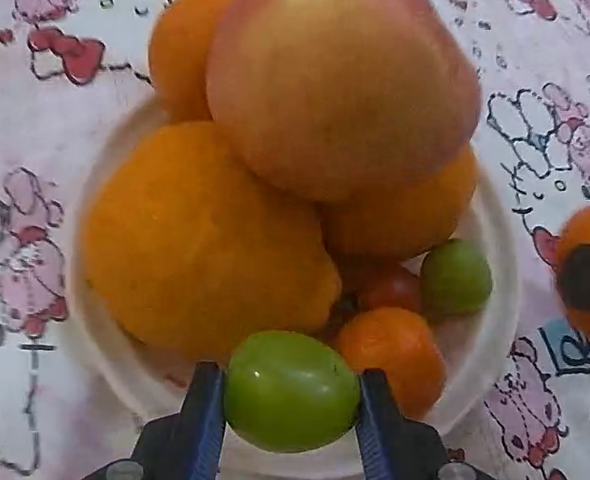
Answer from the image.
What is the distance between the camera and the spot at pixel 492,246? (Unit: millimetres)
221 mm
Under 240 mm from the camera, the spot at pixel 447,421? Write 1 for yes and 0 for no.
1
For this photo, is the spot at pixel 259,126 or the spot at pixel 117,27 closer to the camera?
The spot at pixel 259,126
Compute the depth of the spot at pixel 516,218 in camera coordinates. (Unit: millimetres)
257 mm
Not the pixel distance, the real one: how far is the spot at pixel 523,262 from the spot at pixel 516,218? (Unit: millimetres)
28 mm
how far between the spot at pixel 259,126 and the spot at pixel 447,421
(Unit: millimetres)
130 mm
The spot at pixel 523,262 is how far from the camera? (Unit: millimetres)
242 mm
